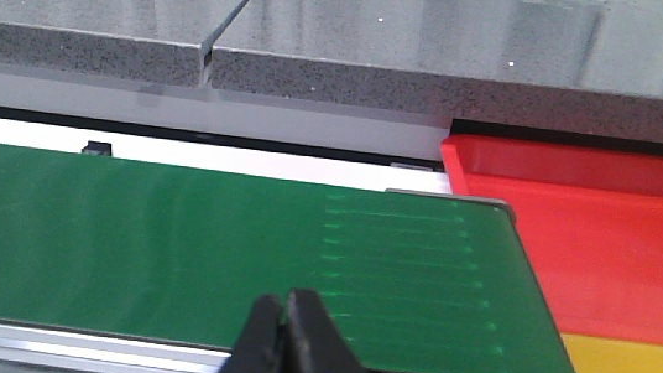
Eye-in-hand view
What's the approach-axis offset to the green conveyor belt at column 105, row 244 from the fingertips (inches)? Answer in JSON. -> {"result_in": 7.1}
